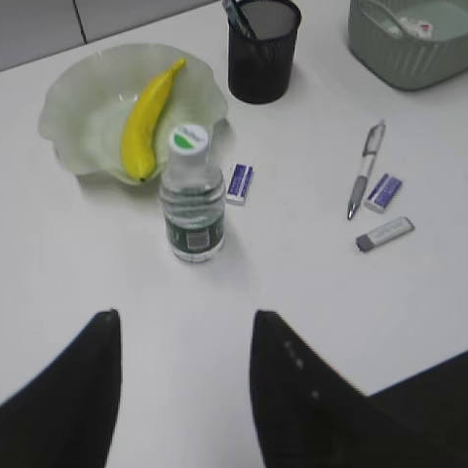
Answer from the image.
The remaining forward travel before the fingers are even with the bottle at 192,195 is 26.8 centimetres.
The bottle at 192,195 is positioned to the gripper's right.
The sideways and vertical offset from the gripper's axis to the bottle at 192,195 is 1.1 centimetres right and 5.2 centimetres down.
